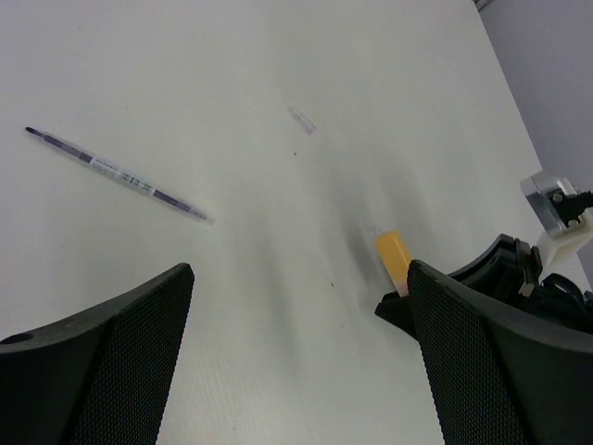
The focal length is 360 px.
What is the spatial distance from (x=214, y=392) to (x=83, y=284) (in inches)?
4.73

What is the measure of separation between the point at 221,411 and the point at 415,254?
0.886ft

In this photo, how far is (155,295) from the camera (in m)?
0.111

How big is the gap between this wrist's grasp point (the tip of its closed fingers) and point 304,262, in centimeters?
19.3

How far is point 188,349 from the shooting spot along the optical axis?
266mm

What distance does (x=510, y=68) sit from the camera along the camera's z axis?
0.768 m

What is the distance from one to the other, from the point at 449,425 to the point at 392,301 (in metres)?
0.214

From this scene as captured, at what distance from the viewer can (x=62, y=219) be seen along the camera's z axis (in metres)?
0.248

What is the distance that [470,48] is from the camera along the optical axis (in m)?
0.676

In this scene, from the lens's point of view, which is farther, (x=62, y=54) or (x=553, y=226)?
(x=62, y=54)

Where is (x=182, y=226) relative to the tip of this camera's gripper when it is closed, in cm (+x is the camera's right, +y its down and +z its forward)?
(-9.4, -1.7, 14.0)

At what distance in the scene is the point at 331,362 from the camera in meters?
0.326

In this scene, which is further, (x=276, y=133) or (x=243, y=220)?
(x=276, y=133)

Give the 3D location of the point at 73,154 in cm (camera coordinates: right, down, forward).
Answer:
(-16.6, -5.1, 26.2)

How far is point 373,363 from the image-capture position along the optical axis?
1.147 feet

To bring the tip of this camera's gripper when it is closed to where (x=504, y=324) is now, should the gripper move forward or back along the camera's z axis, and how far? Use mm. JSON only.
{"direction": "back", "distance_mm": 66}

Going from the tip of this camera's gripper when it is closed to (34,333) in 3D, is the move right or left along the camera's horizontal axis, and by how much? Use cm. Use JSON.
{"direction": "left", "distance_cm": 5.9}

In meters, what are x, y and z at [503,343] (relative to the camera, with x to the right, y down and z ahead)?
(0.044, 0.026, 0.078)

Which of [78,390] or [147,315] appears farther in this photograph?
[147,315]

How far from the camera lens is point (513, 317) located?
8.8 cm

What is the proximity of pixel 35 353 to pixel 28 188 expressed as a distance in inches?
9.08

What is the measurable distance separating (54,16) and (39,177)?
139mm

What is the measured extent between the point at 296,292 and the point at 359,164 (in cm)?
17.6

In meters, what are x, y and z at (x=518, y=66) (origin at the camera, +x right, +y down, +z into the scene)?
(0.456, -0.333, 0.758)

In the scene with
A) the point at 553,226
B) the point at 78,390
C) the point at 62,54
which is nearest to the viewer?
the point at 78,390

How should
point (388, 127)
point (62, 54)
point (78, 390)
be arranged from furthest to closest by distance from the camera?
point (388, 127) > point (62, 54) > point (78, 390)

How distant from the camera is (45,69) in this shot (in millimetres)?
270
